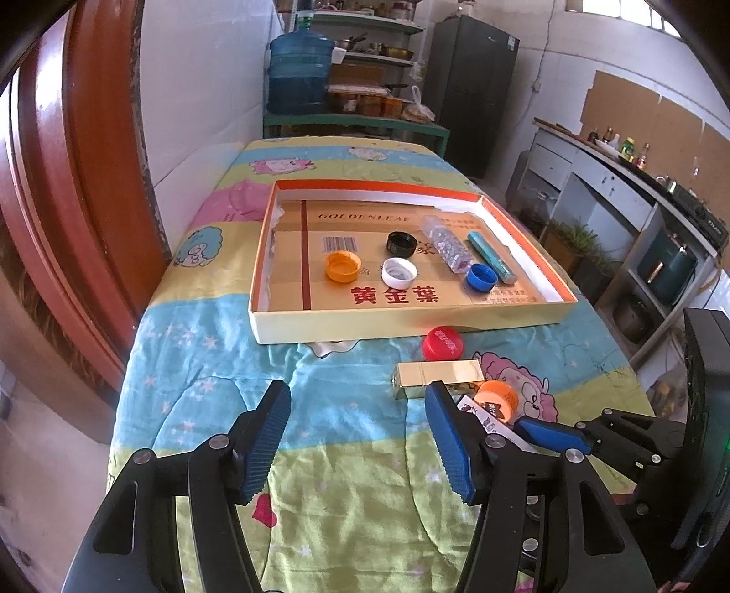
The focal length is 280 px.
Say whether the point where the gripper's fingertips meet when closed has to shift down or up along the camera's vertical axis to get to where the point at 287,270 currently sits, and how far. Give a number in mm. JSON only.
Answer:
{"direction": "up", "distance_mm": 72}

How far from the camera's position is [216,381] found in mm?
166

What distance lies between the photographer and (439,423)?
96 millimetres

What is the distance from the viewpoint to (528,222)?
1.425 meters

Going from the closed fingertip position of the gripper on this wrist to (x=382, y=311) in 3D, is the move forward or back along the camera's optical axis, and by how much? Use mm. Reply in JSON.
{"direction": "forward", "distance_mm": 52}

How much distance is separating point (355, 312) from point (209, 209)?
0.931 ft

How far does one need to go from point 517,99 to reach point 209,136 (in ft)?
8.310

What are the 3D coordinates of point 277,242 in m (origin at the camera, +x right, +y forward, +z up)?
(-0.081, 0.263, 0.069)

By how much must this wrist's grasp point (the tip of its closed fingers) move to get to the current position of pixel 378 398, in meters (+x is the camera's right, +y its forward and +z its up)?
(0.012, 0.044, -0.020)

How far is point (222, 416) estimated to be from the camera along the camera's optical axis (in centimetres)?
15.1

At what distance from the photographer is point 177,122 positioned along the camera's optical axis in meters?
0.219

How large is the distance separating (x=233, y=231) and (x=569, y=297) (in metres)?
0.371

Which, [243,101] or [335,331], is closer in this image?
[335,331]

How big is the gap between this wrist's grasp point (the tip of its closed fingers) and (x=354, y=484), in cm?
6.1

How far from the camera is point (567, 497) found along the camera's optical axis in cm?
4.5

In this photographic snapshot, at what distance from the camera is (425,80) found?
166.5cm

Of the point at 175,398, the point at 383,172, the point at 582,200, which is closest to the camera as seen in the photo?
the point at 175,398

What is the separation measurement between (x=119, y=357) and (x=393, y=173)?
515mm

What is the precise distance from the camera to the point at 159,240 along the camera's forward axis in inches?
8.99

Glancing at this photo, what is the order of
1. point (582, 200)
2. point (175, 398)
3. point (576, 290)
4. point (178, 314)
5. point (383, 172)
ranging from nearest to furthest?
1. point (175, 398)
2. point (178, 314)
3. point (576, 290)
4. point (383, 172)
5. point (582, 200)

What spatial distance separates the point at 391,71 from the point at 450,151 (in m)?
0.869

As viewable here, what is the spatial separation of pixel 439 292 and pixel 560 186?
56.36 inches

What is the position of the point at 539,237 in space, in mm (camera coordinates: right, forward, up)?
(1011, 1317, 425)

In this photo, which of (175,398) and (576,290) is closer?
(175,398)

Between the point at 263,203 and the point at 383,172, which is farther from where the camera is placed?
the point at 383,172

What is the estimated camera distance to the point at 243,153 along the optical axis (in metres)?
0.524

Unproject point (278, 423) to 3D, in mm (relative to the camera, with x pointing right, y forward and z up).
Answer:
(-31, 99, -42)
